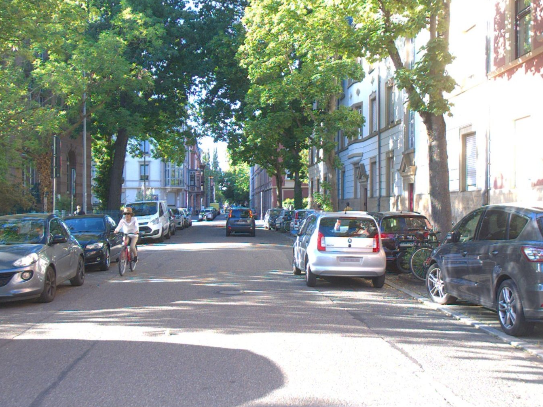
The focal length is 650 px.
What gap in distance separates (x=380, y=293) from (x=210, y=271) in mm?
4937

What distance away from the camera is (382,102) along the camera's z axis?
31.5 m

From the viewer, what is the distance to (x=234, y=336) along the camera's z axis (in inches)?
313

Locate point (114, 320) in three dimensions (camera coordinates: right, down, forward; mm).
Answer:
(-2226, 1582, 9284)

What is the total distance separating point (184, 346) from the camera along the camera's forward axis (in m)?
7.45

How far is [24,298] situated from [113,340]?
11.5ft

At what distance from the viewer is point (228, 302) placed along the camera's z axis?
1075 centimetres

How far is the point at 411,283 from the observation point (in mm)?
13864

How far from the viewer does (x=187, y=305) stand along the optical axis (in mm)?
10360

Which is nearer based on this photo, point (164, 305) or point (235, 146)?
point (164, 305)

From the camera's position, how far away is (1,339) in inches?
320

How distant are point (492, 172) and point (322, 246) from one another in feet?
25.0

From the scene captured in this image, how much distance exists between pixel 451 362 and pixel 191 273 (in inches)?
377

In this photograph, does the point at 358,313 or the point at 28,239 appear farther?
the point at 28,239

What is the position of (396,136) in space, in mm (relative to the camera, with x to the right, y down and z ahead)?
(5561, -2814, 28871)

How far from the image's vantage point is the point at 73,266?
1275 cm

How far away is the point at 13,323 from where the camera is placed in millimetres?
9168

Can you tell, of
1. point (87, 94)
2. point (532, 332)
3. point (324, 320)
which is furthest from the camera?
point (87, 94)

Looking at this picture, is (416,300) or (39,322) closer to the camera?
(39,322)

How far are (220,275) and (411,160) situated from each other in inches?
538

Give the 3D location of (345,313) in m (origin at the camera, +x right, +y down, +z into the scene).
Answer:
(1.13, 1.59, 9.82)

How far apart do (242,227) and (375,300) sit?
944 inches

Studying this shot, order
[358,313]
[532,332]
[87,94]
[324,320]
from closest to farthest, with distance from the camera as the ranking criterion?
[532,332] → [324,320] → [358,313] → [87,94]
